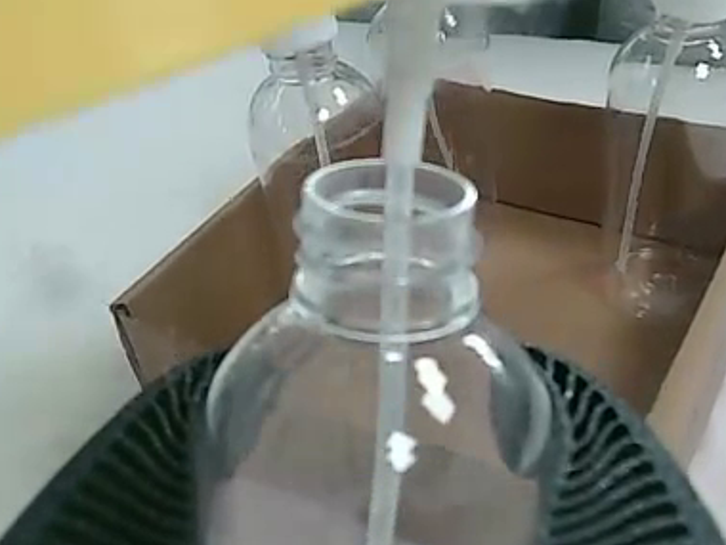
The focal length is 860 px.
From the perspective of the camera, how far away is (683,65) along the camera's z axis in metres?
0.236

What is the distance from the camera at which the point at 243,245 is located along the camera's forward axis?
292mm

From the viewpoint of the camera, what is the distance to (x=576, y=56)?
46.2 cm

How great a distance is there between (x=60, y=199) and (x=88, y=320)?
0.310 feet

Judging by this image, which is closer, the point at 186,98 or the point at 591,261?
the point at 591,261

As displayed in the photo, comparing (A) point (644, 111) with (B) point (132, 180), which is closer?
(A) point (644, 111)

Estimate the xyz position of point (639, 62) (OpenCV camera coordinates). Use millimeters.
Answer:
(79, -61, 242)

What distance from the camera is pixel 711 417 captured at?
260 millimetres

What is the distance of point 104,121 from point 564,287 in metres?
0.274

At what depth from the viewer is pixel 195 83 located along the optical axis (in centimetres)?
48.9

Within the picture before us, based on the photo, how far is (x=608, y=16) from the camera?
0.443 metres

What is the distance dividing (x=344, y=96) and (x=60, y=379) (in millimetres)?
148

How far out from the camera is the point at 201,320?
0.922 ft

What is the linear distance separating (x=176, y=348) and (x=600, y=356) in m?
0.137

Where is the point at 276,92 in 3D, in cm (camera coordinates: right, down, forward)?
(-2.5, -5.2, 25.0)

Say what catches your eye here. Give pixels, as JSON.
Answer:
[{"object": "clear bottle", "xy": [379, 440]}]

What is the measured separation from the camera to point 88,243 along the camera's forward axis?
37.7cm

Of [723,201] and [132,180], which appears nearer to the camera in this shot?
[723,201]
